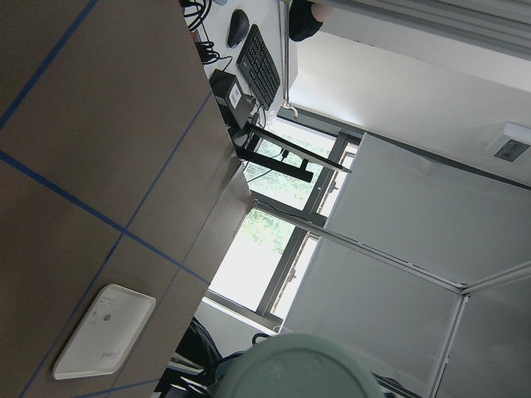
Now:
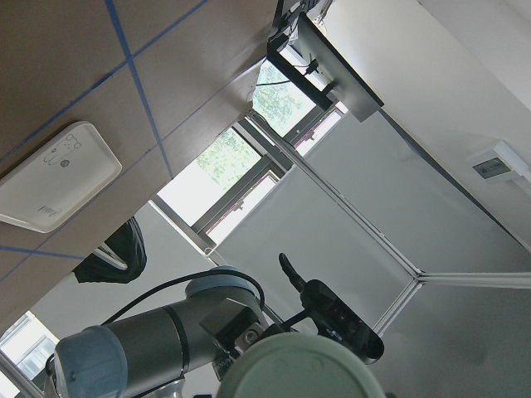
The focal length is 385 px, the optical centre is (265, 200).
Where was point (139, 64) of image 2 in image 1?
[133, 229]
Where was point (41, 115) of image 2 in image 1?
[75, 296]
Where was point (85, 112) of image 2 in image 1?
[108, 278]
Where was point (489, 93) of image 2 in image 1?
[473, 90]
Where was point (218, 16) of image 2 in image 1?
[180, 167]
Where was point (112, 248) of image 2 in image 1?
[185, 356]
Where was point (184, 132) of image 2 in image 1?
[199, 247]
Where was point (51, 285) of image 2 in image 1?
out of view
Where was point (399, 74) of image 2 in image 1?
[386, 104]
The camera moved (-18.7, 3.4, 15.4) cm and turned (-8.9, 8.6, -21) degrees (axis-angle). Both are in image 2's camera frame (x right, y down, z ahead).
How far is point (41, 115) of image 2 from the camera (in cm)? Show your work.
Same point in image 1: (75, 296)
Lens distortion: small
Without the rotation = (75, 296) rotated by (8.9, -8.6, 21) degrees = (-12, 151)
Disparity in x = -12 - 41 = -53 px
Pixels from centre = -12 - 265 = -277 px
Depth = (focal length × move right - pixels from centre × move ahead) / disparity = (385 × (-18.7) - (-277) × 15.4) / (-53) = (-7199.5 - (-4265.8)) / (-53) = -2933.7 / (-53) = 55.4 cm
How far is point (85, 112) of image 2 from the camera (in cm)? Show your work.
Same point in image 1: (108, 278)
Lens distortion: small
Without the rotation = (108, 278) rotated by (8.9, -8.6, 21) degrees = (30, 146)
Disparity in x = 30 - 85 = -55 px
Pixels from centre = 30 - 265 = -235 px
Depth = (focal length × move right - pixels from centre × move ahead) / disparity = (385 × (-18.7) - (-235) × 15.4) / (-55) = (-7199.5 - (-3619)) / (-55) = -3580.5 / (-55) = 65.1 cm
